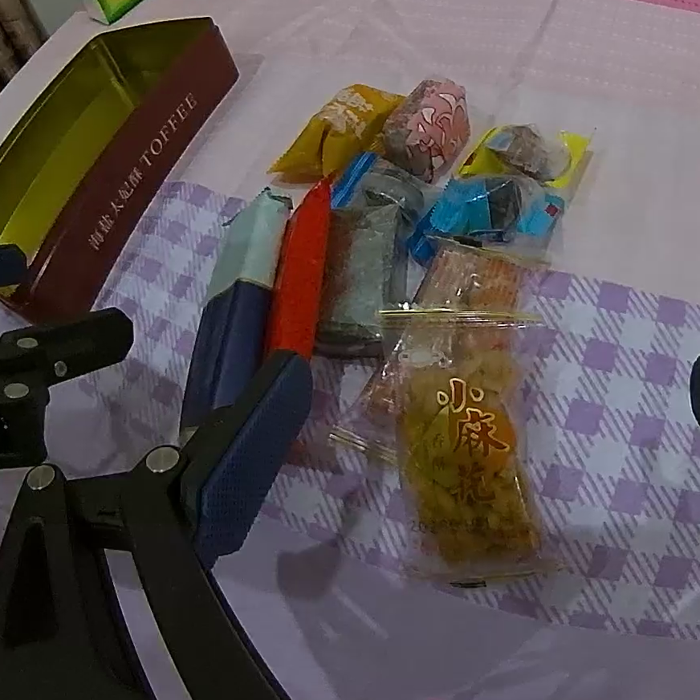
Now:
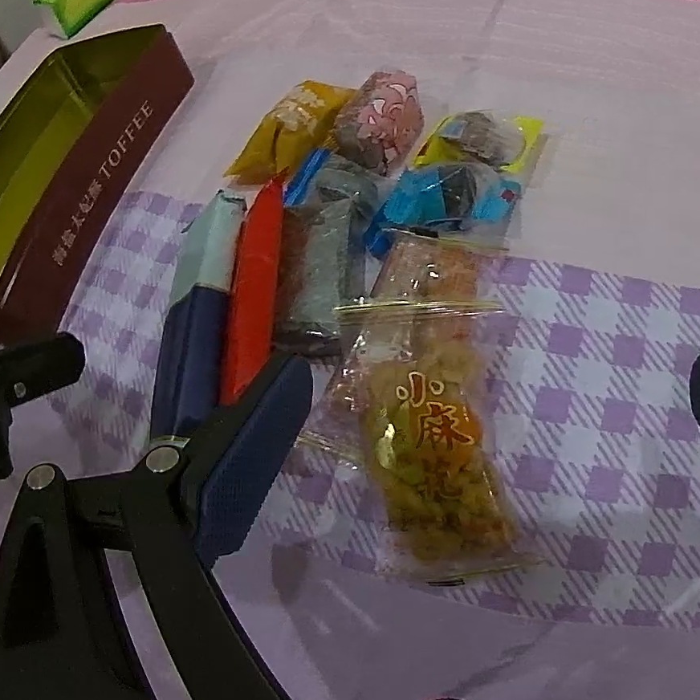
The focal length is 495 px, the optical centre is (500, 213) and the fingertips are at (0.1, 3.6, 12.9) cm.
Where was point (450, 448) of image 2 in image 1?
[486, 454]
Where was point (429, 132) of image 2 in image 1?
[476, 143]
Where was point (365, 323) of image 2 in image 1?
[407, 327]
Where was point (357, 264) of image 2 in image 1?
[400, 269]
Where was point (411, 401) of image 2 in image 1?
[451, 407]
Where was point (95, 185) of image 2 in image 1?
[135, 173]
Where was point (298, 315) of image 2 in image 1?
[340, 317]
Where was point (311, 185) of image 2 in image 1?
[357, 188]
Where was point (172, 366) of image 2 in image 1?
[210, 357]
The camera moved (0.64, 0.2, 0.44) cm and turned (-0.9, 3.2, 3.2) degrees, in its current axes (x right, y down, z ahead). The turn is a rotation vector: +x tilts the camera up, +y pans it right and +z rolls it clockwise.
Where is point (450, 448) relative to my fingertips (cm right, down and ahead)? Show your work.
Same point in image 1: (486, 454)
Lens distortion: too large to triangulate
Estimated depth ≈ 12.7 cm
Right of the camera ≈ -1.4 cm
Down from the camera ≈ 6.6 cm
Offset = (right, down, depth) − fingertips = (-1.4, 6.6, 12.7) − (0.1, 3.6, 12.9) = (-1.5, 3.0, -0.2) cm
Between the fingers? no
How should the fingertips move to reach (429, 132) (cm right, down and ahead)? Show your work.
Same point in image 1: (476, 143)
Lens distortion: small
Without the rotation = (476, 143) rotated by (0.9, -3.2, -3.2) degrees = (444, 137)
Shift in x = 444 − 429 = 15 px
Pixels from centre = 444 − 500 = -56 px
Depth = (focal length × move right − pixels from centre × move ahead) / shift = (495 × 0.64 − (-56) × 0.44) / 15 = (316.8 − (-24.64)) / 15 = 341.44 / 15 = 22.8 cm
Right of the camera = (x − centre x) × depth / focal length = (429 − 500) × 22.8 / 495 = -3.3 cm
Down from the camera = (y − centre y) × depth / focal length = (132 − 213) × 22.8 / 495 = -3.7 cm
Offset = (right, down, depth) − fingertips = (-3.3, -3.7, 22.8) − (0.1, 3.6, 12.9) = (-3.4, -7.3, 9.9) cm
Between the fingers? no
